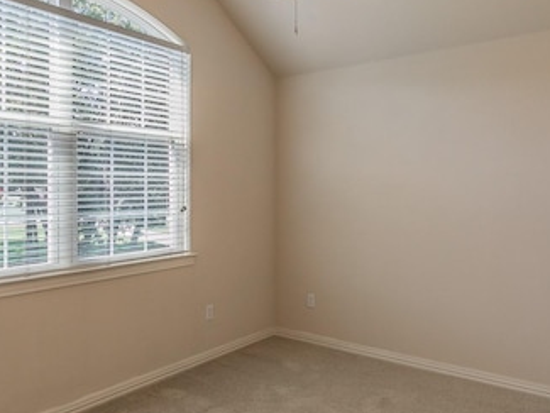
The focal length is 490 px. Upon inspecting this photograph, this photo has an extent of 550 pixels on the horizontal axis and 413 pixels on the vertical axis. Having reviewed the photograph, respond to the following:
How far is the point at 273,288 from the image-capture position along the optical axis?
4.44 metres

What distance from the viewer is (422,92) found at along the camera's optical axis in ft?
11.7

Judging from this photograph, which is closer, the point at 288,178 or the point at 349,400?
the point at 349,400

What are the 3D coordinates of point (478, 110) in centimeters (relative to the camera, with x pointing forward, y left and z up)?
(329, -141, 66)

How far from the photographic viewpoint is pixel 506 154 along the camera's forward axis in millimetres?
3184

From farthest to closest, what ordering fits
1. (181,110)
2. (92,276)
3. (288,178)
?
(288,178)
(181,110)
(92,276)

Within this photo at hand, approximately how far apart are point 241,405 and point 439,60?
2.70 metres

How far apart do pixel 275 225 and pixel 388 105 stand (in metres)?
1.47

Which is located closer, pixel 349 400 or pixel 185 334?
pixel 349 400

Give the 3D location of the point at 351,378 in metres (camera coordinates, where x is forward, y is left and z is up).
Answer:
(3.39, -0.54, -1.20)

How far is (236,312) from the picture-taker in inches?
160

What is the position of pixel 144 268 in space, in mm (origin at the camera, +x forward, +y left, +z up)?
(3331, 860, -412)

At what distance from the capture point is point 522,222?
313cm

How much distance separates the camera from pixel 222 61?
3837mm

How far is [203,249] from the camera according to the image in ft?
12.4

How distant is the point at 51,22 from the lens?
286 centimetres

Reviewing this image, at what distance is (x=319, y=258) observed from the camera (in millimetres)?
4162

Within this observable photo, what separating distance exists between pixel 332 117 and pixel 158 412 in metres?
2.53

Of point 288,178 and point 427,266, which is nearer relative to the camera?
point 427,266

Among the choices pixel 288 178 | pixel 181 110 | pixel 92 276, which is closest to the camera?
pixel 92 276

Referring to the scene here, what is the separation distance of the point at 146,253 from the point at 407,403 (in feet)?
6.44

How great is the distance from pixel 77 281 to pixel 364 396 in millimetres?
1905

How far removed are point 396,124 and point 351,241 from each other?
100 cm
